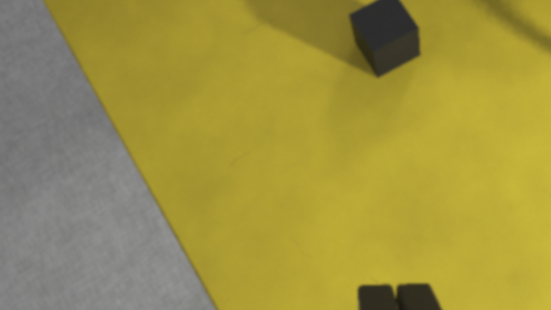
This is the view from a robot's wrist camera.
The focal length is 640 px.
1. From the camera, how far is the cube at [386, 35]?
39.7 cm
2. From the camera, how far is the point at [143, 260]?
136.4 cm
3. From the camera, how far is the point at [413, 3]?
44.0 cm
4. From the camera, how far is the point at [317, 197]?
40.1 cm
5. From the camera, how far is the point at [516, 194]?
37.1 cm
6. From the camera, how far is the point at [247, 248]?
39.9 cm
